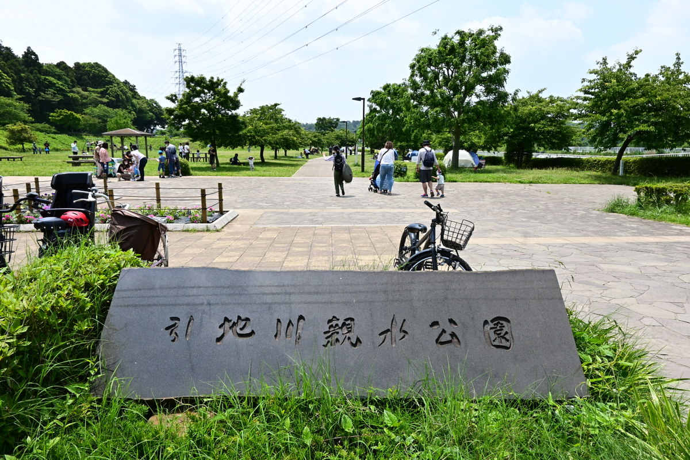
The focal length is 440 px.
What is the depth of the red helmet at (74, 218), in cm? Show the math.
Edge pixels: (60, 218), (89, 220)
Actual span ≈ 29.3 cm
Span in the image = sqrt((89 - 60)^2 + (220 - 218)^2) = 29 px
Distance = focal length * actual span / span in the image = 440 * 29.3 / 29 = 444.6 cm
